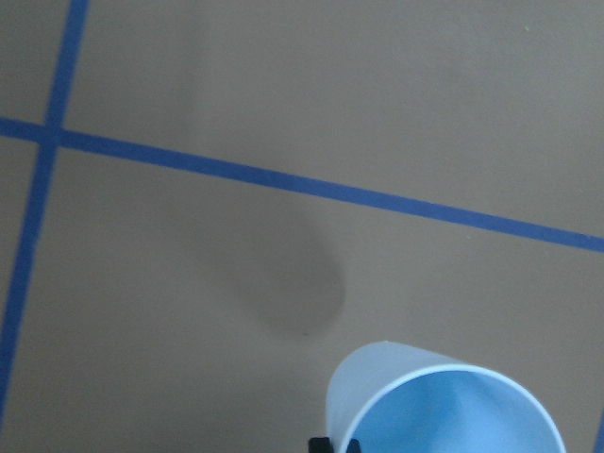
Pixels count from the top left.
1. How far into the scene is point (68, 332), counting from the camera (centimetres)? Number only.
26
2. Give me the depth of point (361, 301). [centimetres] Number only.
28
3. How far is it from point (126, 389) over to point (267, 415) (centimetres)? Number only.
8
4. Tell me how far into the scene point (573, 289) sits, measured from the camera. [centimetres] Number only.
31
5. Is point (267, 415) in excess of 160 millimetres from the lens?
Yes
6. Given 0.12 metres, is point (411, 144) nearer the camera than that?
No
